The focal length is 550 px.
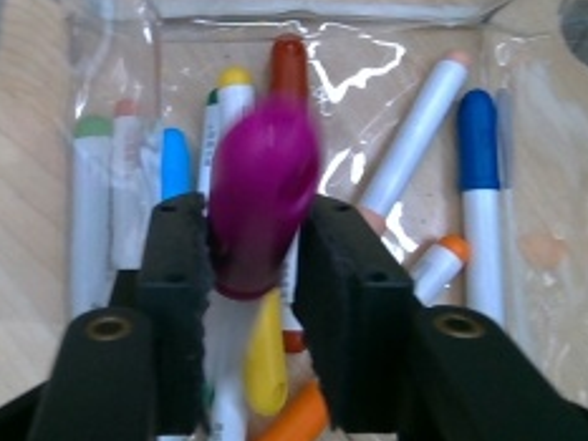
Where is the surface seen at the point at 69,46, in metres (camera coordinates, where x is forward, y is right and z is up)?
(0.229, -0.100, 0.078)

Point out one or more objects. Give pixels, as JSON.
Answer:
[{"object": "purple marker", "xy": [263, 200]}]

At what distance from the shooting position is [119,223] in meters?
0.217

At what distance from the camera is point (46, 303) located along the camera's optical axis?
21.6cm

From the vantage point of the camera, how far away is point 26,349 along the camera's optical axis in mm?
212

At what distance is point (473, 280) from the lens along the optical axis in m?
0.258

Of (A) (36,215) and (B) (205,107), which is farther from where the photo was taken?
(B) (205,107)

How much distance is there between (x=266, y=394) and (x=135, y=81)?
0.469 feet

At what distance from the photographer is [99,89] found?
23.0 centimetres

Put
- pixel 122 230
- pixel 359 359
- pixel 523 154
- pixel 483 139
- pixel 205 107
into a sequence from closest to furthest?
pixel 359 359
pixel 122 230
pixel 205 107
pixel 483 139
pixel 523 154

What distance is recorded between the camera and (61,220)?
22.1cm

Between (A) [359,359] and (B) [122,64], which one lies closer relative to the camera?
(A) [359,359]

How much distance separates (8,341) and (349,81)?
0.620 feet

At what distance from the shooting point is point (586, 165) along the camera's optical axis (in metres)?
0.288

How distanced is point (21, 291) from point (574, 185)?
0.258 metres

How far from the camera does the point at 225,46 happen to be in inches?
9.73

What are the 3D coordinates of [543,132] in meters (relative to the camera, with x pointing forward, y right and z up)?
(0.284, 0.118, 0.043)

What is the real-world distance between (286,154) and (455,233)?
193 mm
